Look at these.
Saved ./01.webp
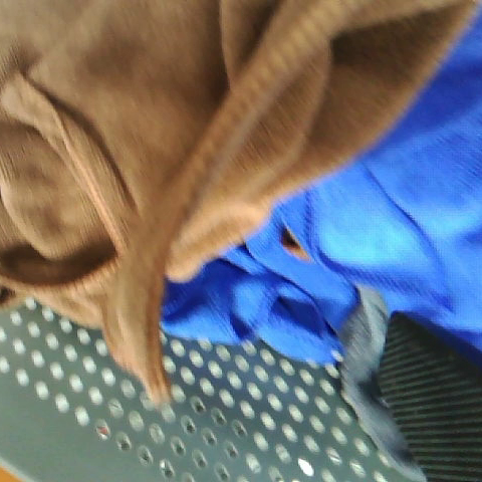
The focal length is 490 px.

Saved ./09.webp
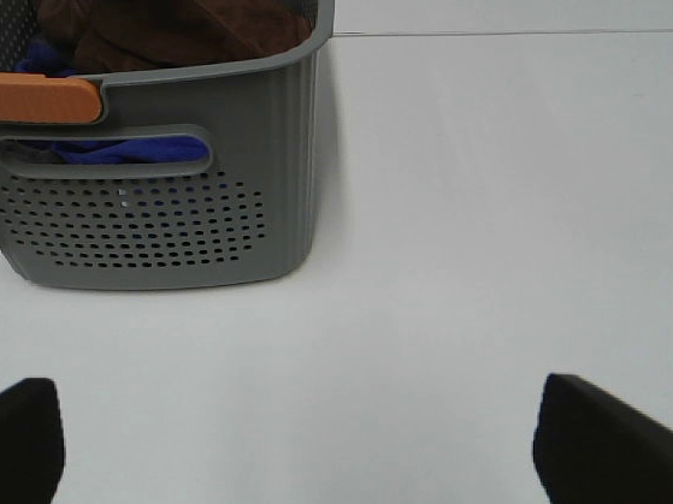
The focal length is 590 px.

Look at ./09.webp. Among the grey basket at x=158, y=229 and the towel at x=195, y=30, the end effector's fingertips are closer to the grey basket.
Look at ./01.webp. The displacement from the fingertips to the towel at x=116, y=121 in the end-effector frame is 23 mm left, 43 mm up and 76 mm forward.
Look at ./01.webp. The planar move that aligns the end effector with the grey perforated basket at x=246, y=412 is 30 mm right and 93 mm down.
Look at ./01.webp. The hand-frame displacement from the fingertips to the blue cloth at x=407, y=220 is 78 mm right, 11 mm up and 58 mm forward.
